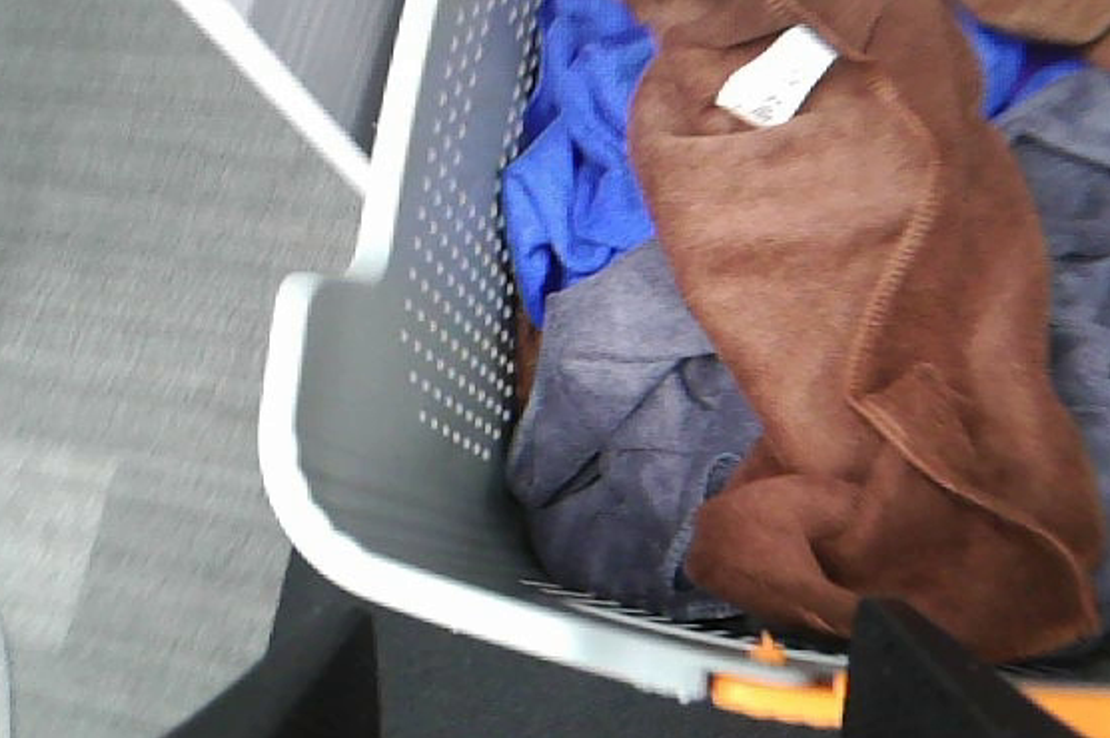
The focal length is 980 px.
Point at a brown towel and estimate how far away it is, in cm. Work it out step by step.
Position in the image: (857, 254)
Endpoints: (710, 333), (1046, 288)
Span in the image = sqrt((1046 - 710)**2 + (333 - 288)**2) = 339 px
Actual span ~ 10.5 cm
Distance from the camera = focal length * actual span / span in the image = 980 * 10.5 / 339 = 30.4 cm
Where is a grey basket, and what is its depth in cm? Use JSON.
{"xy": [386, 417], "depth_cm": 29.4}
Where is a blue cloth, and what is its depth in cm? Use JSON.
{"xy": [573, 198], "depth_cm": 37.9}
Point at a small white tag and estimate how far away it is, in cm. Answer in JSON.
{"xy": [773, 84], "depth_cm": 31.4}
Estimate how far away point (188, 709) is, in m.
1.330
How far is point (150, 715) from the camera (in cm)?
134.1
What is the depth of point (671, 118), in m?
0.343
